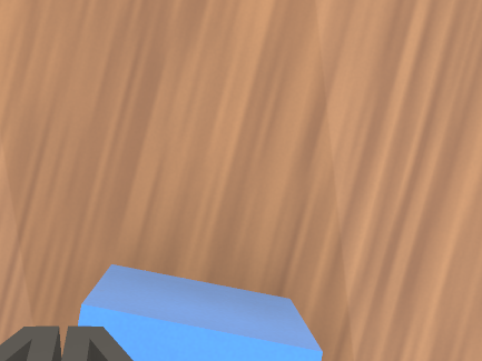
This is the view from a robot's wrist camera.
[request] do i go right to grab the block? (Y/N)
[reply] Y
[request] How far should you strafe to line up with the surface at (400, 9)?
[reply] 6.8cm to the right
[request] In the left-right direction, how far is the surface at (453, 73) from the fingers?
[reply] 8.1cm to the right
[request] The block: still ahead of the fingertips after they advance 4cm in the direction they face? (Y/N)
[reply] N
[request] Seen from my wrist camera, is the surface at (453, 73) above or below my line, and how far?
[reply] 0.4cm up
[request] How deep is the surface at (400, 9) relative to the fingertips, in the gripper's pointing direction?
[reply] 9.2cm
